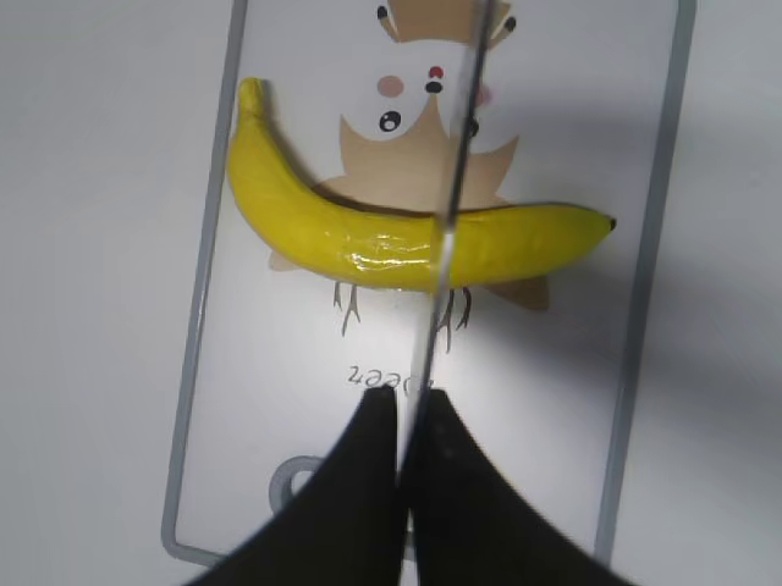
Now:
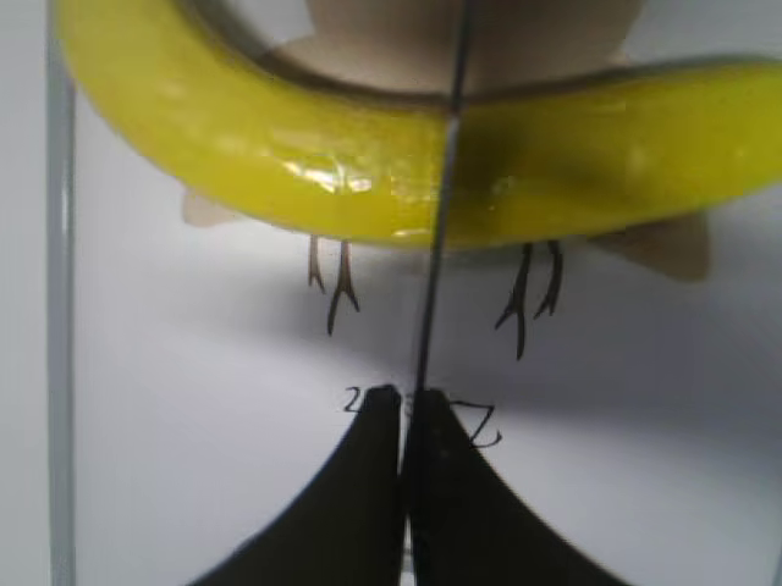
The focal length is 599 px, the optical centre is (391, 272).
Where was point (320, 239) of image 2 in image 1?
[341, 281]
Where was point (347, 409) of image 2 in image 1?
[350, 379]
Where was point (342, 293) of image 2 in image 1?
[351, 312]
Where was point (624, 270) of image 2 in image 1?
[505, 304]
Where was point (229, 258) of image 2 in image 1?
[291, 289]
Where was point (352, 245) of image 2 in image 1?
[357, 285]
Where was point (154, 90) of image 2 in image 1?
[266, 203]
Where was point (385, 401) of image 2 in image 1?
on the gripper
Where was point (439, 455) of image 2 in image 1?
on the gripper
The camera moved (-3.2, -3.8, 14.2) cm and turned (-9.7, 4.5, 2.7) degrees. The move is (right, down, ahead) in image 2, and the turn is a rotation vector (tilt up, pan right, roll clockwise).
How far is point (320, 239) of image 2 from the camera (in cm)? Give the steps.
Same point in image 1: (341, 281)
Lens distortion: small
Corrected for the turn = (341, 281) rotated by (9.7, -4.5, -2.7) degrees = (290, 182)
Shift in y = 182 - 239 = -57 px
Pixels from centre = 182 - 272 = -90 px
Depth = (focal length · move down - pixels from centre · move ahead) / shift = (599 · (-3.8) - (-90) · 14.2) / (-57) = (-2276.2 - (-1278)) / (-57) = -998.2 / (-57) = 17.5 cm
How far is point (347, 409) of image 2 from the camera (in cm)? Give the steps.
Same point in image 1: (350, 379)
Lens distortion: small
Corrected for the turn = (350, 379) rotated by (9.7, -4.5, -2.7) degrees = (306, 280)
Shift in y = 280 - 409 = -129 px
Pixels from centre = 280 - 272 = 8 px
Depth = (focal length · move down - pixels from centre · move ahead) / shift = (599 · (-3.8) - 8 · 14.2) / (-129) = (-2276.2 - 113.6) / (-129) = -2389.8 / (-129) = 18.5 cm
